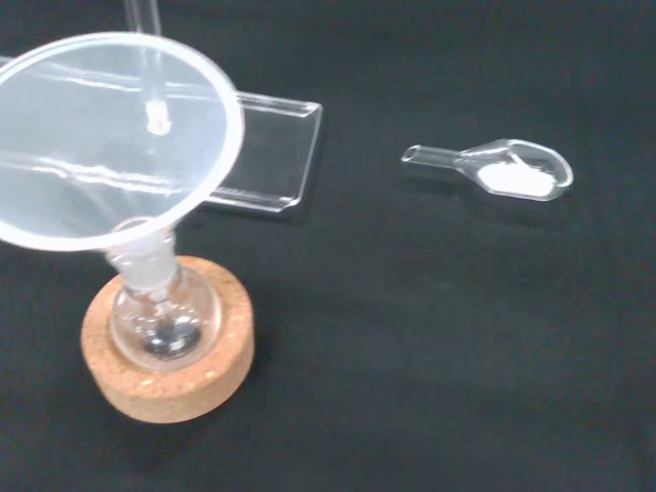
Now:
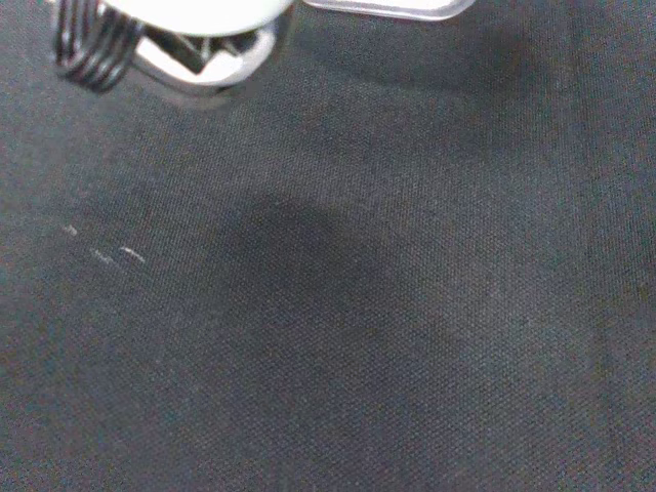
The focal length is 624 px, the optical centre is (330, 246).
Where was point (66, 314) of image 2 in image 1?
[430, 300]
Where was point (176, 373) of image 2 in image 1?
[475, 320]
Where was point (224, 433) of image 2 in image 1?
[496, 339]
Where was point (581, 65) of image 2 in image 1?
[605, 215]
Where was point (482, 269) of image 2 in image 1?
[577, 290]
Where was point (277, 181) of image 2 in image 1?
[494, 257]
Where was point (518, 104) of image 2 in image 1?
[582, 230]
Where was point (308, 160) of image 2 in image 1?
[504, 249]
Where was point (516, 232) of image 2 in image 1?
[588, 277]
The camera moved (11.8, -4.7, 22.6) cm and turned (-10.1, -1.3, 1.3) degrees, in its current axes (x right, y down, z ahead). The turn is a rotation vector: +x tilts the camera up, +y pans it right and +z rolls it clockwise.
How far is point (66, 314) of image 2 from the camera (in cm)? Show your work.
Same point in image 1: (430, 300)
Lens distortion: small
With the camera's turn undone = (430, 300) rotated by (10.1, 1.3, -1.3) degrees = (445, 187)
Disparity in x = 445 − 66 = 379 px
Pixels from centre = 445 − 330 = 115 px
Depth = (focal length × move right − pixels from centre × move ahead) ÷ disparity = (624 × 11.8 − 115 × 22.6) ÷ 379 = (7363.2 − 2599) ÷ 379 = 4764.2 ÷ 379 = 12.6 cm
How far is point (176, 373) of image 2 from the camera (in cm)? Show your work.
Same point in image 1: (475, 320)
Lens distortion: small
With the camera's turn undone = (475, 320) rotated by (10.1, 1.3, -1.3) degrees = (490, 206)
Disparity in x = 490 − 176 = 314 px
Pixels from centre = 490 − 330 = 160 px
Depth = (focal length × move right − pixels from centre × move ahead) ÷ disparity = (624 × 11.8 − 160 × 22.6) ÷ 314 = (7363.2 − 3616) ÷ 314 = 3747.2 ÷ 314 = 11.9 cm
